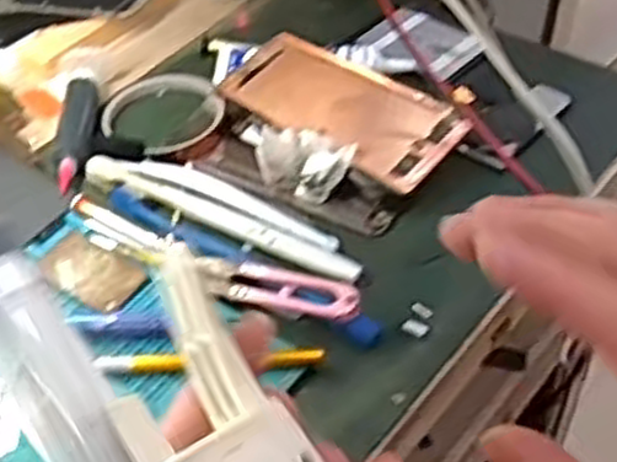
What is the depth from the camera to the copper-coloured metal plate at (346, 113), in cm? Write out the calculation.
Edge pixels: (253, 55), (442, 159)
True size across the line of sight ≈ 13.9 cm
Apparent size = √((442 − 253)² + (159 − 55)²) = 216 px
Focal length ≈ 900 px
Depth = focal length × true size / apparent size = 900 × 13.9 / 216 = 57.9 cm
